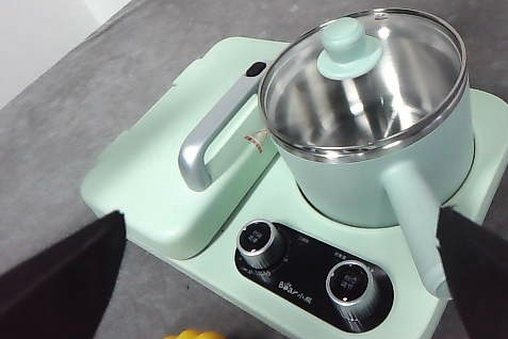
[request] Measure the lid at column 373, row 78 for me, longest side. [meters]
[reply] 0.155m
